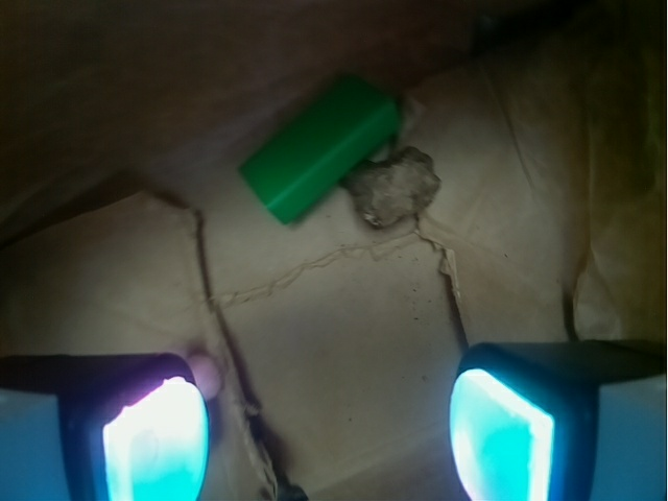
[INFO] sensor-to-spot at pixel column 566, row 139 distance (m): 0.125
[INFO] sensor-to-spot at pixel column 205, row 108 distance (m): 0.130
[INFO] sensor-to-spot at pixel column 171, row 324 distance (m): 0.154
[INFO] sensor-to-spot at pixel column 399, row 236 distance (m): 0.149
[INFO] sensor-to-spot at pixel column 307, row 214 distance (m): 0.149
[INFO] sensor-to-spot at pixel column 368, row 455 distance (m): 0.151
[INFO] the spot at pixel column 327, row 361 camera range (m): 0.154
